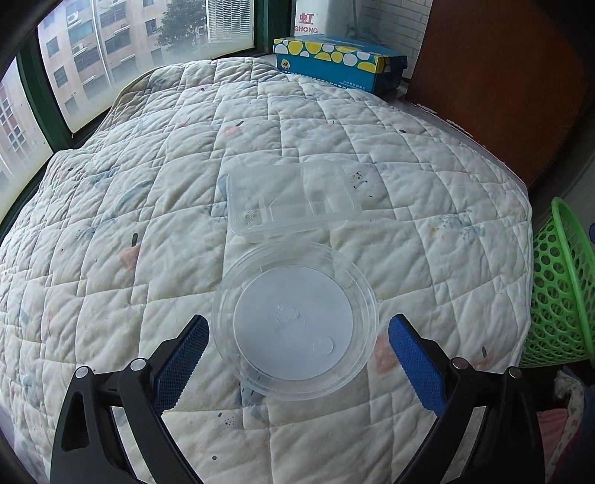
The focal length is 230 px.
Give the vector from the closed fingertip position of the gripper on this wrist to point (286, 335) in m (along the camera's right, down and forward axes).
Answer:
(-0.006, 0.015, 0.003)

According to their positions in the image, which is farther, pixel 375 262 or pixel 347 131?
pixel 347 131

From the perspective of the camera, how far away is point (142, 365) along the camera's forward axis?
63 mm

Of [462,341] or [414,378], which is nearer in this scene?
[414,378]

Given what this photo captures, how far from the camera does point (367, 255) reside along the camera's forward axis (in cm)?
16.2

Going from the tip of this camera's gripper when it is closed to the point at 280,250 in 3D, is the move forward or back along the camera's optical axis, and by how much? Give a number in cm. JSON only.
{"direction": "forward", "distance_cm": 3.1}

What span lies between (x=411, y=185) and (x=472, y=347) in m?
0.159

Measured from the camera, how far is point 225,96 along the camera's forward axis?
290 millimetres

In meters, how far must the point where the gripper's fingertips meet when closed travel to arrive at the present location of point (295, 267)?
0.036

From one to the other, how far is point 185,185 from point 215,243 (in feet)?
0.254

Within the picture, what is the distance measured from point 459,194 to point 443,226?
65mm

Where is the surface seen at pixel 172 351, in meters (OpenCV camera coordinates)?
(-0.050, 0.039, 0.075)

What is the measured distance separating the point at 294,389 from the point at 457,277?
0.494 feet

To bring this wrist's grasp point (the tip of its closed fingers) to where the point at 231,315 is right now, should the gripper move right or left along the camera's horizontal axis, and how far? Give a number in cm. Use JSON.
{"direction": "left", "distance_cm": 4.1}

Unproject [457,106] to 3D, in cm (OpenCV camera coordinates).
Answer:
(28.4, -26.0, 26.6)

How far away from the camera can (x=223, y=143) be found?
223mm

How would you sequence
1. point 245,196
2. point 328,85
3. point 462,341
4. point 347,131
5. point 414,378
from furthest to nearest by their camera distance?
point 328,85
point 347,131
point 245,196
point 462,341
point 414,378

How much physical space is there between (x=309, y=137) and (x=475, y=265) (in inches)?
8.37

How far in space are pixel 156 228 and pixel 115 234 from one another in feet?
0.166

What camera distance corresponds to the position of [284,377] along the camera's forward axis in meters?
0.121

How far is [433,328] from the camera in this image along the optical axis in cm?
13.5

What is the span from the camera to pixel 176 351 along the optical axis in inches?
3.02

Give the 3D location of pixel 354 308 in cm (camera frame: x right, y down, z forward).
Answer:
(3.7, 3.6, 14.3)

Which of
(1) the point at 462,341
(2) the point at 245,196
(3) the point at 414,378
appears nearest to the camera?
(3) the point at 414,378

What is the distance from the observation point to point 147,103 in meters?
0.290

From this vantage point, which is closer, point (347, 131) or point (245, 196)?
point (245, 196)

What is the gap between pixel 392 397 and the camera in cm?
11.4
